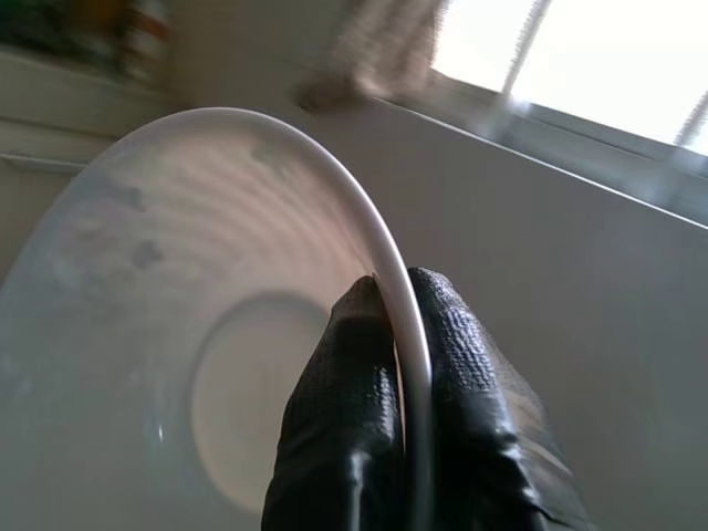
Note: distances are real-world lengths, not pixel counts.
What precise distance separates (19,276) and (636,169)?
1.633 ft

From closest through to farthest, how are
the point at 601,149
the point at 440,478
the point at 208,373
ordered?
the point at 440,478, the point at 208,373, the point at 601,149

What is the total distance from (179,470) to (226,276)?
6.3cm

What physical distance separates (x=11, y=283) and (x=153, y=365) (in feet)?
0.156

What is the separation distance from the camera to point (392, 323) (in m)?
0.071

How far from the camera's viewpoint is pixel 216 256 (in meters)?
0.144

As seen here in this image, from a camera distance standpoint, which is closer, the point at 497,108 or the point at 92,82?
the point at 497,108

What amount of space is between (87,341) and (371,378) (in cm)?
11.8

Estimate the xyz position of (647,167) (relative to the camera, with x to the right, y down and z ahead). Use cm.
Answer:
(28.7, -9.0, 43.5)

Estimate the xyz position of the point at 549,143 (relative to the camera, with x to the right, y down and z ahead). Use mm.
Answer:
(217, -129, 496)

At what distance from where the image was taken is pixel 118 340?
0.144m

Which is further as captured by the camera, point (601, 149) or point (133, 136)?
point (601, 149)

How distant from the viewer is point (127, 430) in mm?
141

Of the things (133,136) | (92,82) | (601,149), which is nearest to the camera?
(133,136)

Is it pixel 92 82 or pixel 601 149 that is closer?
pixel 601 149

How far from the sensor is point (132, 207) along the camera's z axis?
132 mm

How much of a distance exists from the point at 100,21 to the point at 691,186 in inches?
39.75

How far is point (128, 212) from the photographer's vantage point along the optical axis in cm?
13.3

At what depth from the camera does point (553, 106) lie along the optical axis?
504 mm

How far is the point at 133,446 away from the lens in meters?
0.141

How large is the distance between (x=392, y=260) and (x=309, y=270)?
0.061 meters

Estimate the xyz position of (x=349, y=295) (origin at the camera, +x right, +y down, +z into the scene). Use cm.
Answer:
(-0.1, 0.6, 7.9)

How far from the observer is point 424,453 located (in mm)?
62
